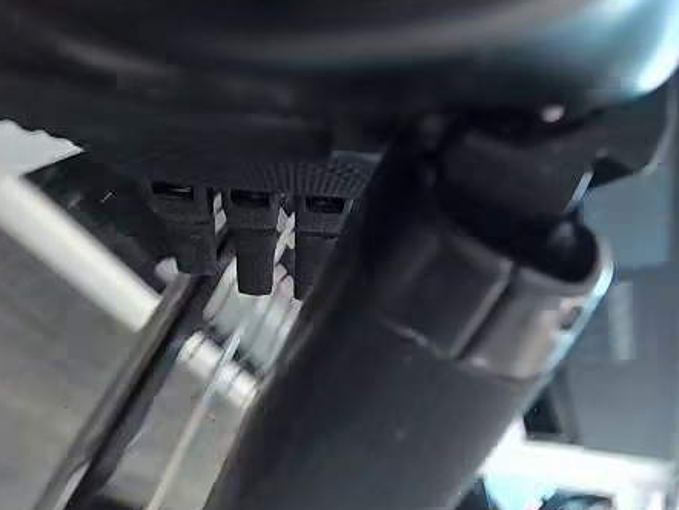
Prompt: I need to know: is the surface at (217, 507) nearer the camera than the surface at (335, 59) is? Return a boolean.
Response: false

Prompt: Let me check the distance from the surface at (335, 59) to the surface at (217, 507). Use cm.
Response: 7.3 cm

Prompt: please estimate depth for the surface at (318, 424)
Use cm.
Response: 6.2 cm

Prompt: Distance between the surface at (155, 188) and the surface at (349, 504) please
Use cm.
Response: 8.0 cm

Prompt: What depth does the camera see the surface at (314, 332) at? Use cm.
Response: 6.3 cm

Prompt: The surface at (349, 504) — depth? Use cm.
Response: 6.5 cm

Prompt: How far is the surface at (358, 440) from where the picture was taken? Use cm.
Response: 6.1 cm

